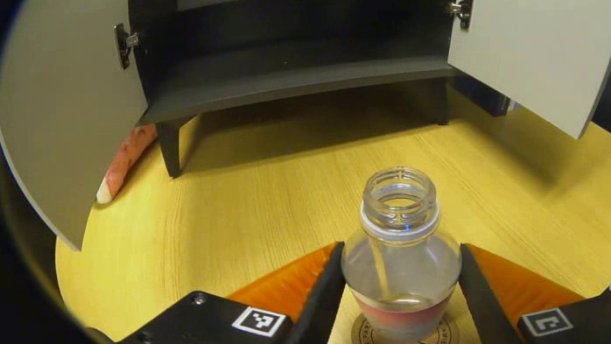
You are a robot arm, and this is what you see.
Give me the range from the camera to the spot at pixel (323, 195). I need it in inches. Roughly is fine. About 13 in.
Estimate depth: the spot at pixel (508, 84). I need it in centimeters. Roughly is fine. That's 22 cm.
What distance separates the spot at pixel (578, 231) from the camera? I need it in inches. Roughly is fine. Maybe 8 in.
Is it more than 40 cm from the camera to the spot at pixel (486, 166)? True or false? False.
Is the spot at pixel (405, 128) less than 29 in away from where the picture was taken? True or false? True.
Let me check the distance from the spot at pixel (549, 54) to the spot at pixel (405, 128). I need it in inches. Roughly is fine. Estimated: 10 in.
